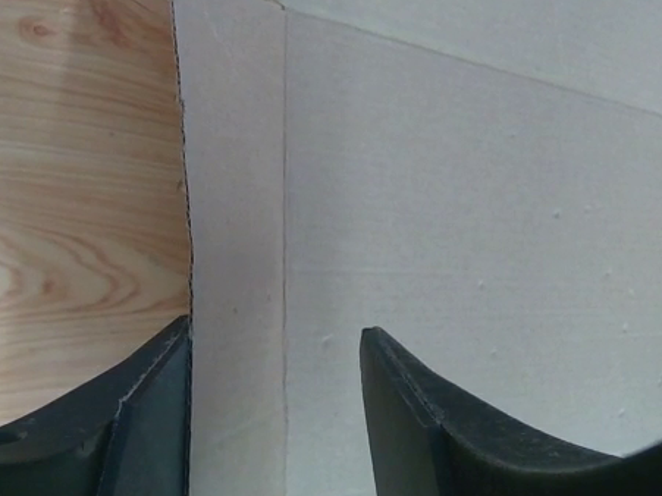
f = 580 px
The fingertips would come level with the box at [446, 150] after a forward move of 9.8cm.
The sideways correction needed to align the end effector with the box at [446, 150] is 6.4cm to the right.
